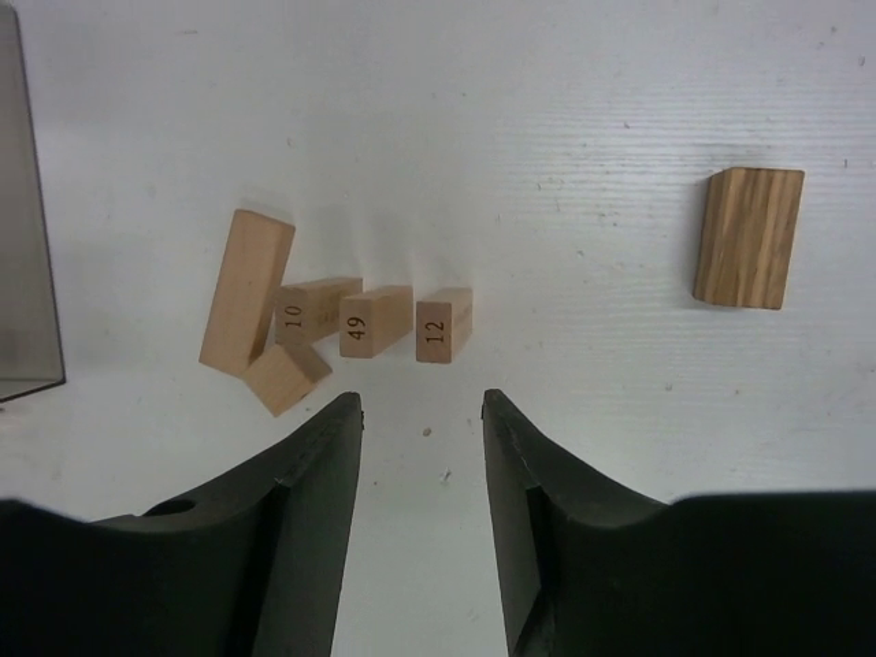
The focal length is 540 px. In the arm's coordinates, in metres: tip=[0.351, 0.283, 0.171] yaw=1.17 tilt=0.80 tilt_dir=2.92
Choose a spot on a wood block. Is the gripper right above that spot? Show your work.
Wood block: at (753, 205)
Spot straight below the gripper: (481, 343)
Gap right in the image ≈ 0.121 m
Gap up in the image ≈ 0.063 m
Image right, in the arm's axes = (cos(yaw), sin(yaw)) = (cos(1.17), sin(1.17)) = (0.390, 0.921)
Image up, in the arm's axes = (-sin(yaw), cos(yaw)) = (-0.921, 0.390)
Move = gap right × image right + gap up × image up = 0.121 × (0.390, 0.921) + 0.063 × (-0.921, 0.390) = (-0.011, 0.136) m
New position = tip + move = (0.351, 0.283) + (-0.011, 0.136) = (0.340, 0.419) m
Distance to move = √((-0.011)² + 0.136²) = 0.136 m
Lined up (within 0.02 m)? 0.136 ≥ 0.02, so no
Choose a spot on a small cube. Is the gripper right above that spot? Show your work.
Small cube: at (284, 375)
Spot straight below the gripper: (481, 343)
Gap right in the image ≈ -0.099 m
Gap up in the image ≈ -0.014 m
Image right, in the arm's axes = (cos(yaw), sin(yaw)) = (cos(1.17), sin(1.17)) = (0.390, 0.921)
Image up, in the arm's axes = (-sin(yaw), cos(yaw)) = (-0.921, 0.390)
Move = gap right × image right + gap up × image up = -0.099 × (0.390, 0.921) + (-0.014) × (-0.921, 0.390) = (-0.026, -0.097) m
New position = tip + move = (0.351, 0.283) + (-0.026, -0.097) = (0.325, 0.186) m
Distance to move = √((-0.026)² + (-0.097)²) = 0.100 m
Lined up (within 0.02 m)? 0.100 ≥ 0.02, so no
